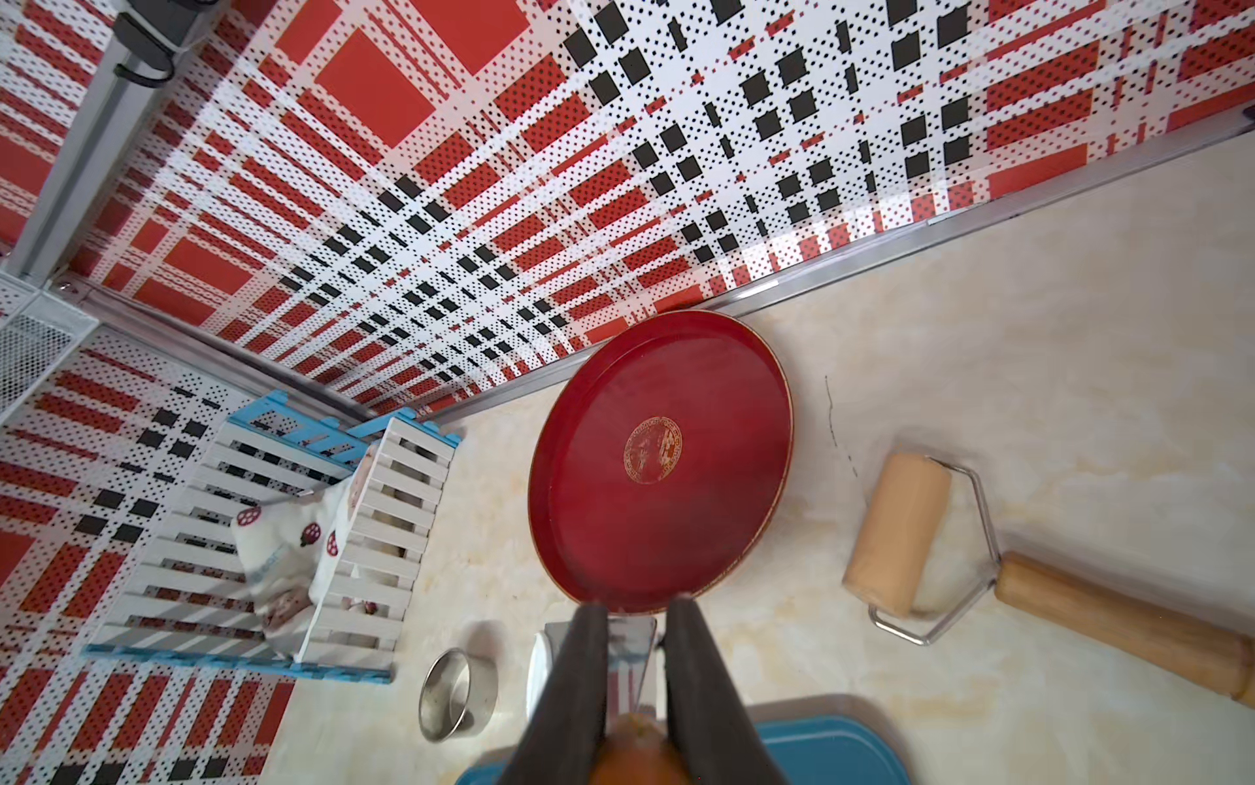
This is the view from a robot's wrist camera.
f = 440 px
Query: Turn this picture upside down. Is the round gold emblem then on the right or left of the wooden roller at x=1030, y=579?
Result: right
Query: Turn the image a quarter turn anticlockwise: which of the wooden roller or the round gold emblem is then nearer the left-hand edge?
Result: the round gold emblem
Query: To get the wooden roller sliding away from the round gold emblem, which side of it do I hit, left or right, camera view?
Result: left
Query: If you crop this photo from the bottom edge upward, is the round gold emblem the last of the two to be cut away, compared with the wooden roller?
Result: yes
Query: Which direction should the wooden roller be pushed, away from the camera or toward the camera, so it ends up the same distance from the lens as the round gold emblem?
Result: away from the camera
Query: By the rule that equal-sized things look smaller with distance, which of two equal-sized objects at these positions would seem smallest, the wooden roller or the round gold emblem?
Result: the round gold emblem
